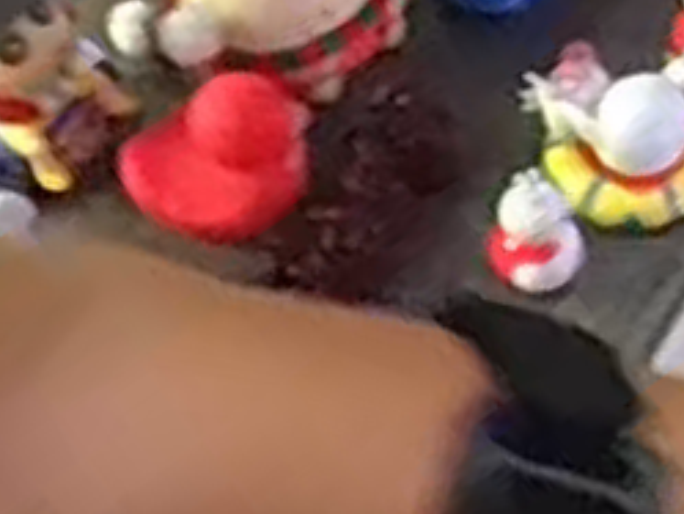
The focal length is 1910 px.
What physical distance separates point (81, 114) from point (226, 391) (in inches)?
11.40

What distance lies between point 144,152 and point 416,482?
0.904 ft

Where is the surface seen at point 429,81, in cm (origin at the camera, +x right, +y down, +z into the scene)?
(2.7, -5.5, 59.9)

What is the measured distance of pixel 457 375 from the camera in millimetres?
289

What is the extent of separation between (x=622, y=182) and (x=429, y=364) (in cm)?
24.6

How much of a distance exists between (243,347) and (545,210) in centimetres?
23.4

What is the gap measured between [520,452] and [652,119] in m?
0.25

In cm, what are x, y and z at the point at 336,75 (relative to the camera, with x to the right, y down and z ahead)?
(-0.1, -5.3, 56.4)

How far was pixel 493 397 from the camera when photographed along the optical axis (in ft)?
0.95

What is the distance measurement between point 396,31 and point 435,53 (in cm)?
2.5

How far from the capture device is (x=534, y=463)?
0.28m

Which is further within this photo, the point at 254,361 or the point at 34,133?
the point at 34,133

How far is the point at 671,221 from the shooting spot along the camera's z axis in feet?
1.73

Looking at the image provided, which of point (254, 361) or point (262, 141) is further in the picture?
point (262, 141)

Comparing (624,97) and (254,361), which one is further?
(624,97)

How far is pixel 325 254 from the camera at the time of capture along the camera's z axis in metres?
0.52

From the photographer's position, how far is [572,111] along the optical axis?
524mm

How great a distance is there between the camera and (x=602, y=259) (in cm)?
54.1

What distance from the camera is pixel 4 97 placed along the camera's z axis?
21.44 inches

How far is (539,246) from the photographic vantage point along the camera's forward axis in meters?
0.51

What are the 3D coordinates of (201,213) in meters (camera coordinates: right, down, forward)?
(-0.038, -0.012, 0.539)
